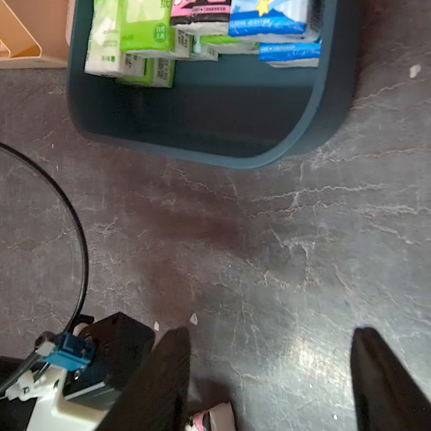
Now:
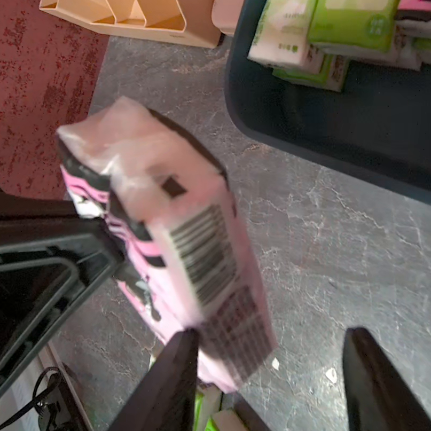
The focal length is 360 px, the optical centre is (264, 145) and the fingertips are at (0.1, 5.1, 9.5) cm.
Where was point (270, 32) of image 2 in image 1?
[95, 48]
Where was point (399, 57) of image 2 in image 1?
[193, 52]
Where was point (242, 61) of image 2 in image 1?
[79, 75]
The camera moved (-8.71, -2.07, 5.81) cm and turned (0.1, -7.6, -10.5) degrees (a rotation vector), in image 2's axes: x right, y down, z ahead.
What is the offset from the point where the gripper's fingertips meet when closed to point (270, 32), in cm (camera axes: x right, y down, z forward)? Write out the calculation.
Match in image 1: (95, 48)
Lens distortion: small
Corrected for the turn = (95, 48) rotated by (-0.1, 7.6, 10.5) degrees = (169, 30)
Parallax in x = 169 - 270 = -101 px
Pixels from centre = 169 - 264 = -95 px
Depth = (focal length × move right - pixels from centre × move ahead) / parallax = (360 × (-8.71) - (-95) × 5.81) / (-101) = (-3135.6 - (-551.95)) / (-101) = -2583.65 / (-101) = 25.6 cm
Right of the camera ≈ 0.4 cm
Down from the camera ≈ -7.5 cm
From the fingertips = (right, down, depth) - fingertips = (0.4, -7.5, 25.6) - (0.1, 5.1, 9.5) = (0.3, -12.6, 16.1) cm
Between the fingers? no
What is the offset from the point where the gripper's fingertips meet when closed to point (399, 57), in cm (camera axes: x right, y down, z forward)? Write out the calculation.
Match in image 1: (193, 52)
Lens distortion: small
Corrected for the turn = (193, 52) rotated by (-0.1, 7.6, 10.5) degrees = (259, 47)
Parallax in x = 259 - 399 = -140 px
Pixels from centre = 259 - 264 = -5 px
Depth = (focal length × move right - pixels from centre × move ahead) / parallax = (360 × (-8.71) - (-5) × 5.81) / (-140) = (-3135.6 - (-29.05)) / (-140) = -3106.55 / (-140) = 22.2 cm
Right of the camera ≈ 8.3 cm
Down from the camera ≈ -5.1 cm
From the fingertips = (right, down, depth) - fingertips = (8.3, -5.1, 22.2) - (0.1, 5.1, 9.5) = (8.2, -10.2, 12.7) cm
Between the fingers? no
